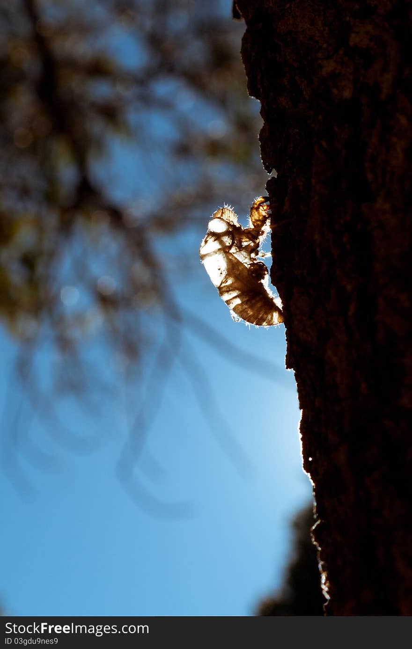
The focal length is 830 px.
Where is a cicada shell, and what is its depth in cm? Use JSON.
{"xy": [242, 263], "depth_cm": 17.0}
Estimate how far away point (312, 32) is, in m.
0.14
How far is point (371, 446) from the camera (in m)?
0.12
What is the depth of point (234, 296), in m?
0.17
